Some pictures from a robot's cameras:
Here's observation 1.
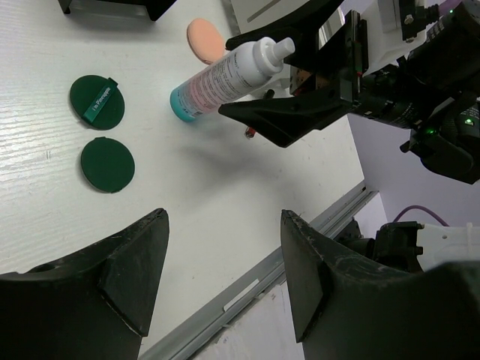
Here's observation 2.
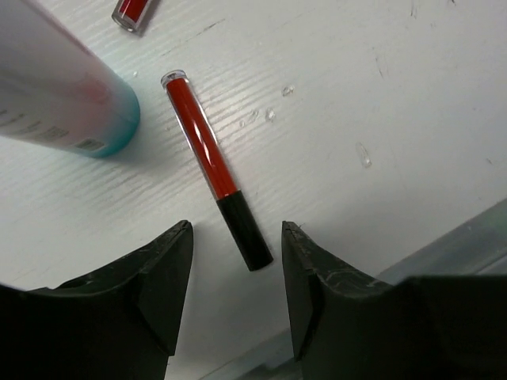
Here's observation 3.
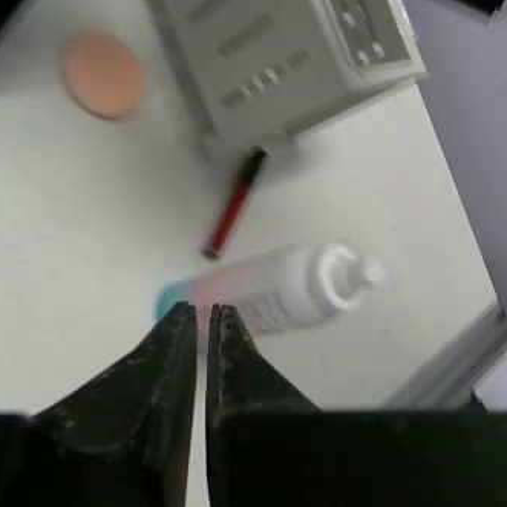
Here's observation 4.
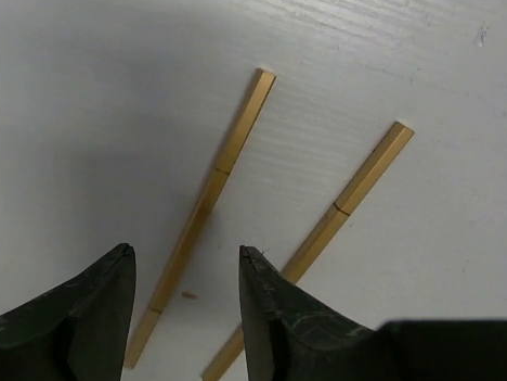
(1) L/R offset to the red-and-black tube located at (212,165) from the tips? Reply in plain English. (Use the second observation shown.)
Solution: The left/right gap between the gripper fingers and the red-and-black tube located at (212,165) measures 0.5 inches left.
